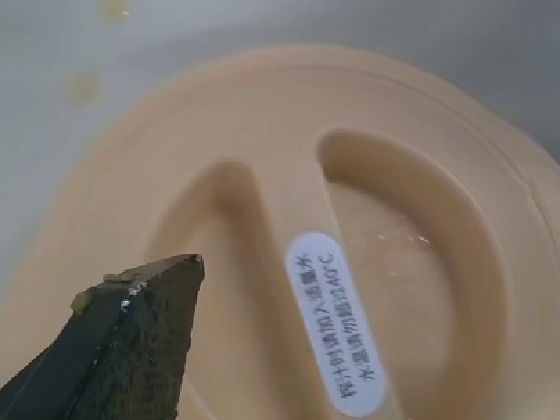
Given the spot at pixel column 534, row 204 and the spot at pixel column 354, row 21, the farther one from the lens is the spot at pixel column 354, row 21.
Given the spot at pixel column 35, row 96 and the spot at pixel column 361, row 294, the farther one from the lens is the spot at pixel column 35, row 96.
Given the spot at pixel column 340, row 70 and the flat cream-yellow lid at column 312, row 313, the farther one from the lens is the spot at pixel column 340, row 70.
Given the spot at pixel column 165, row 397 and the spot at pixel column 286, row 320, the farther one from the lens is the spot at pixel column 286, row 320.
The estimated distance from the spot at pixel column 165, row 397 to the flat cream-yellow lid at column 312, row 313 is 0.038 m.
